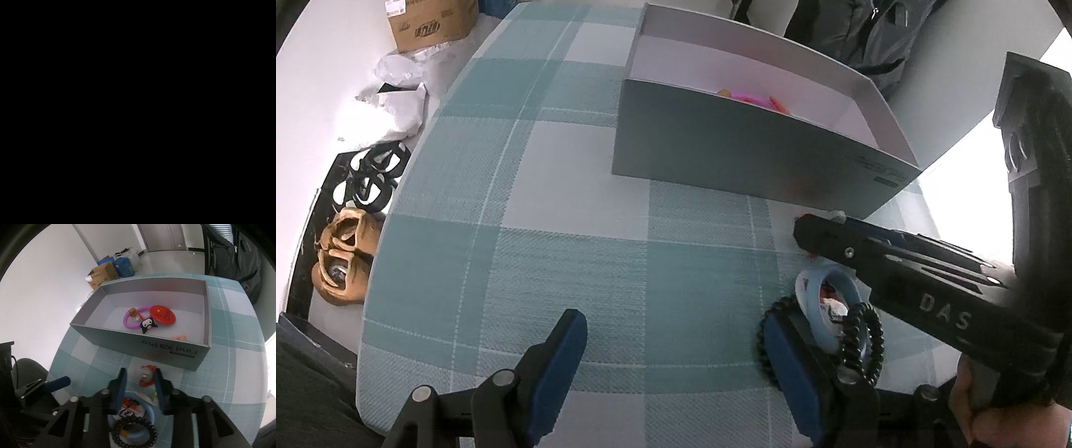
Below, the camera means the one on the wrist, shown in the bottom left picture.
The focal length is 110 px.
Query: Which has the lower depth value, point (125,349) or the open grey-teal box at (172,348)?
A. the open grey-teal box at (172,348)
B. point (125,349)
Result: A
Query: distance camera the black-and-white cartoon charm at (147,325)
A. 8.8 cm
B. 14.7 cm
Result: B
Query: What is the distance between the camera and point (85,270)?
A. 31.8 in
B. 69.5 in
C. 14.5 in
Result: A
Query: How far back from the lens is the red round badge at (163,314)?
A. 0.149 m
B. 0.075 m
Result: A
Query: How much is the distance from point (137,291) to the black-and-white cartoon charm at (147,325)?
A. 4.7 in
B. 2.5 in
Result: B
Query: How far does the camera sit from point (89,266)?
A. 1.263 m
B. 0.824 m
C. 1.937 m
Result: B
